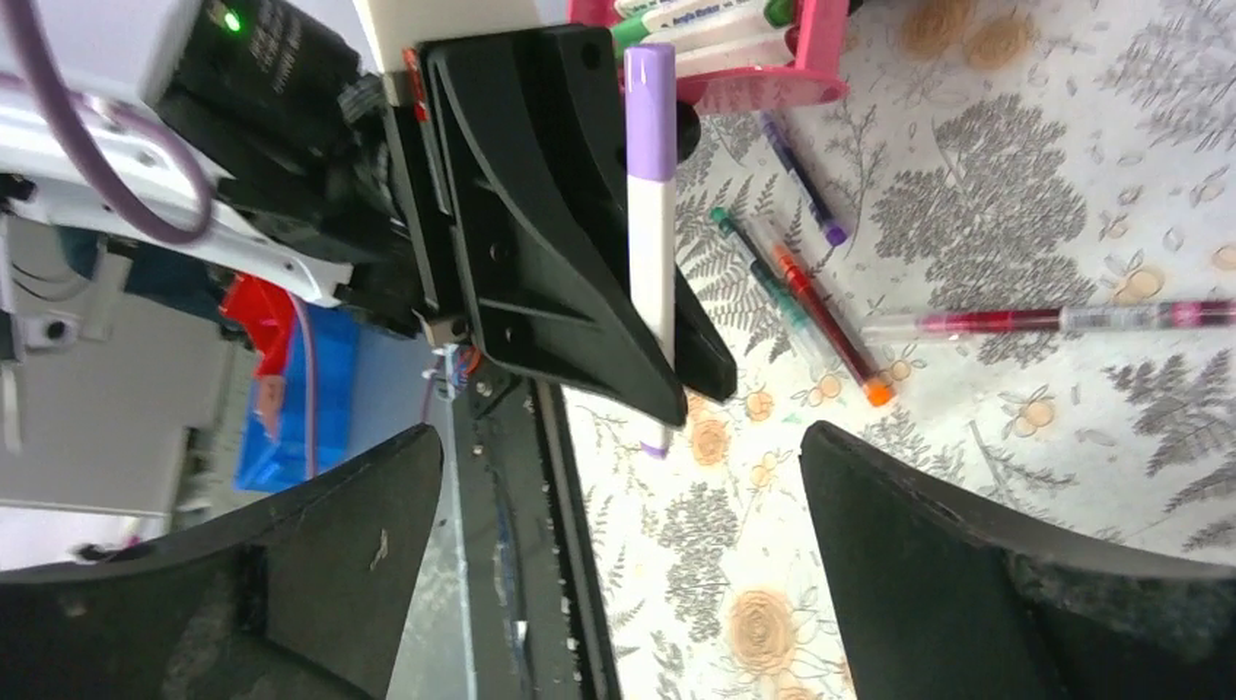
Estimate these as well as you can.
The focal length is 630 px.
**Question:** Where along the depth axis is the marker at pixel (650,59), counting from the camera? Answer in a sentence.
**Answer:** The z-distance from the camera to the marker at pixel (650,59) is 135 millimetres.

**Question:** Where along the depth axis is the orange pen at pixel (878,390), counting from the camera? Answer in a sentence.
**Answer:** The z-distance from the camera to the orange pen at pixel (878,390) is 295 millimetres.

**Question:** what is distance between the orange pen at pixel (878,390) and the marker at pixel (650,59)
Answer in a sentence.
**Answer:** The vector from the orange pen at pixel (878,390) to the marker at pixel (650,59) has a length of 212 millimetres.

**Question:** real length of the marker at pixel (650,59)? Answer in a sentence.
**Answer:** At its longest, the marker at pixel (650,59) measures roughly 74 millimetres.

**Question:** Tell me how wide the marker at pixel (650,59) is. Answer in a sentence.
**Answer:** The width across the marker at pixel (650,59) works out to 12 millimetres.

